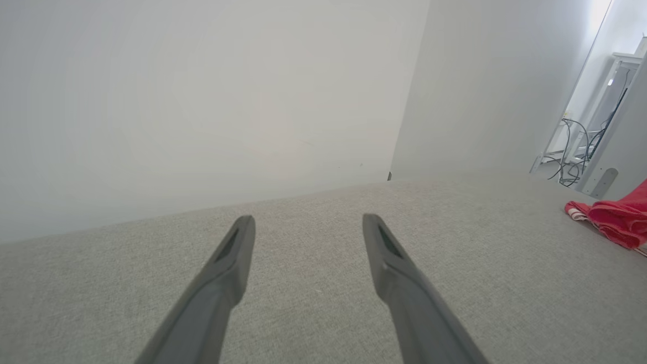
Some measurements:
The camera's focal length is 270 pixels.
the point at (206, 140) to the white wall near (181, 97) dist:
8 centimeters
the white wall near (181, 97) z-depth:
42 centimeters
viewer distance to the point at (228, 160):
50 centimeters
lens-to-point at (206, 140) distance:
47 centimeters
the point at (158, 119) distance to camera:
42 centimeters
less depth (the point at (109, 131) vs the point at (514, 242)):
The point at (514, 242)
